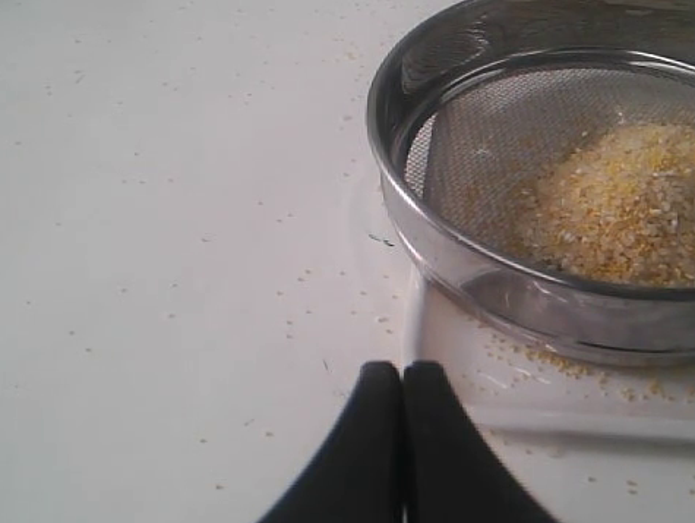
I want to know how far the tray at x=626, y=394 is from the camera. Use inches.
Answer: Approximately 10.1 inches.
I want to know how far the sieve at x=422, y=217 is from the camera. Use inches.
Answer: Approximately 10.2 inches.
I want to know how far pixel x=84, y=123 is from the camera. Use inches.
Answer: Approximately 17.0 inches.
I want to know how far pixel x=553, y=199 is from the camera. Use inches.
Answer: Approximately 11.8 inches.
I want to know how far pixel x=659, y=164 is from the camera. Use inches.
Answer: Approximately 11.2 inches.
I want to know how far pixel x=28, y=173 is from the camera. Use inches.
Answer: Approximately 16.0 inches.
Between pixel x=420, y=504 and pixel x=158, y=276, what's closest to the camera?
Answer: Pixel x=420, y=504.
In this picture, how far from the camera is pixel x=688, y=38? Use inches.
Answer: Approximately 13.7 inches.
